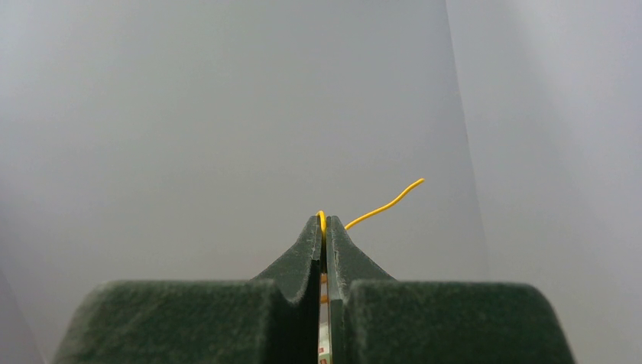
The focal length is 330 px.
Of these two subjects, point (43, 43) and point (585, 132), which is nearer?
point (585, 132)

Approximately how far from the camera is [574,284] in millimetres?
510

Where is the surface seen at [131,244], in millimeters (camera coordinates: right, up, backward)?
(-465, -153, -816)

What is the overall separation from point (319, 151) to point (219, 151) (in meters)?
0.23

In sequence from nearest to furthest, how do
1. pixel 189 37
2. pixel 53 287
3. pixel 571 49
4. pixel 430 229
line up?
pixel 571 49 → pixel 189 37 → pixel 430 229 → pixel 53 287

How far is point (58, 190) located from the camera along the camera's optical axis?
31.36 inches

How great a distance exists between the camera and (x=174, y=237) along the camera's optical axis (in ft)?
2.65

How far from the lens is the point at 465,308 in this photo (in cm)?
3.2

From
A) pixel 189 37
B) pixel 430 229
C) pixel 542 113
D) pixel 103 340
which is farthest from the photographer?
pixel 430 229

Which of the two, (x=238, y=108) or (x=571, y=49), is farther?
(x=238, y=108)

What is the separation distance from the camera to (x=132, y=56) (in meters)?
0.73

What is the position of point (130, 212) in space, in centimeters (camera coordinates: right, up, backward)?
(-45.8, -7.3, -79.9)

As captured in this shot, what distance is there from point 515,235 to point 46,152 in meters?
1.05

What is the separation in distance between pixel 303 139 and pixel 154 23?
401 mm

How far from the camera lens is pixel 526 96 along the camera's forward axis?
0.53 m

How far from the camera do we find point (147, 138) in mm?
762

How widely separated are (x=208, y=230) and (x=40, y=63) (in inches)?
20.29

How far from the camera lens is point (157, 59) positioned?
2.383 ft

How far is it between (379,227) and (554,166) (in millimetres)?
380

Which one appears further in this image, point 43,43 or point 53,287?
point 53,287

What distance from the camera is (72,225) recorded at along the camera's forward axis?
2.670 ft

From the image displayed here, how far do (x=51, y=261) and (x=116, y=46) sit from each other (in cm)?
55.8

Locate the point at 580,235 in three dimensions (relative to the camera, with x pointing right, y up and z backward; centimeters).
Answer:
(38.7, -7.9, -48.0)
